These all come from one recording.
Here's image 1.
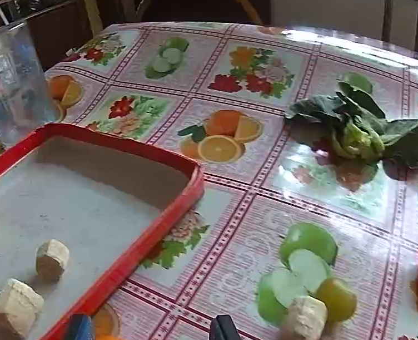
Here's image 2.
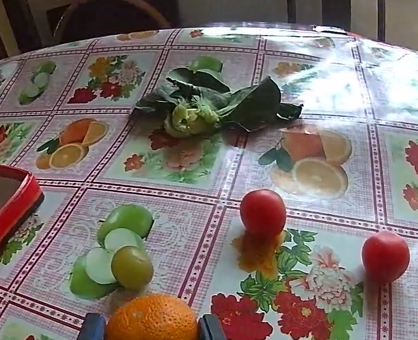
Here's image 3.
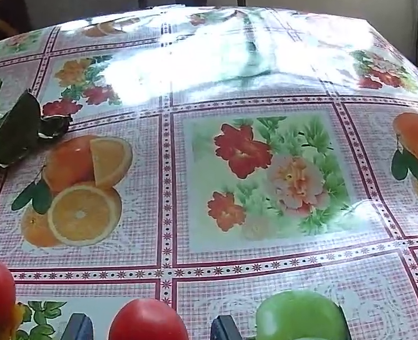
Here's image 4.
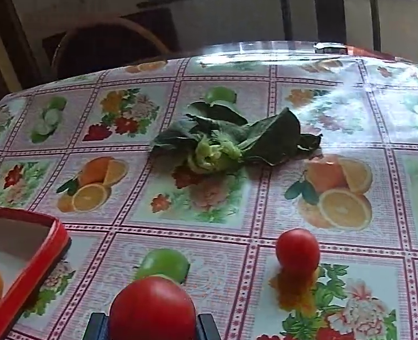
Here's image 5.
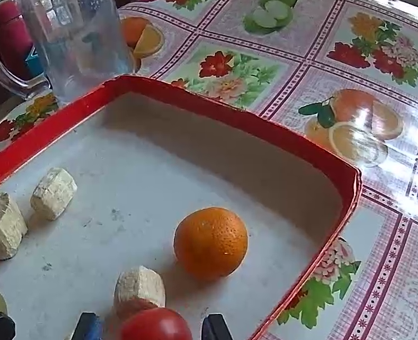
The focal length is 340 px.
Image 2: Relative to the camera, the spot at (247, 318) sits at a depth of 7.1 inches.
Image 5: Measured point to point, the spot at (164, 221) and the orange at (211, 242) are 2.0 inches apart.
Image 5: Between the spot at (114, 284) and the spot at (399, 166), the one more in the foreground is the spot at (114, 284).
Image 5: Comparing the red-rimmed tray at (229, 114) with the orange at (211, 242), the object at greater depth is the red-rimmed tray.
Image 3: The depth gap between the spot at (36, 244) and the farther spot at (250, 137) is 1.8 inches.
